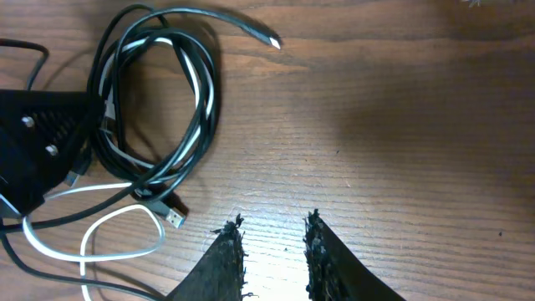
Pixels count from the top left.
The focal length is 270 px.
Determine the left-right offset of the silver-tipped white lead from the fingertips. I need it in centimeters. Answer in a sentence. The side offset from the fingertips to the silver-tipped white lead works out to 0.7 cm right.
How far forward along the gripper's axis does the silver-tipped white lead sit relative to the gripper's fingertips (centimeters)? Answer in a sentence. In the pointing direction, the distance still to close between the jaws and the silver-tipped white lead is 14.3 cm.
